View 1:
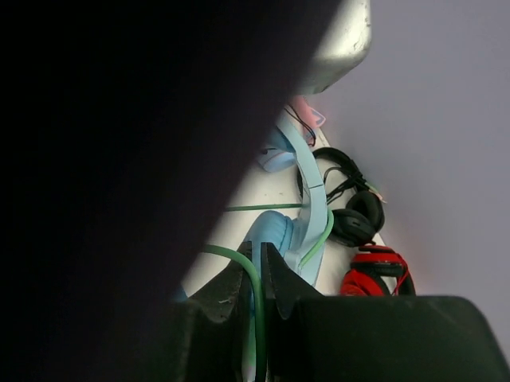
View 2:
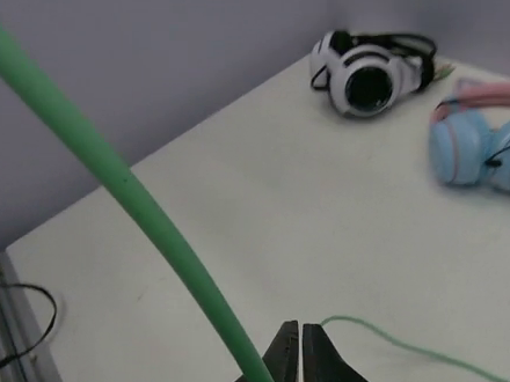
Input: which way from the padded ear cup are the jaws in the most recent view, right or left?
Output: left
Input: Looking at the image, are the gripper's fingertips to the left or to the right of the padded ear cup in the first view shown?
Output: left
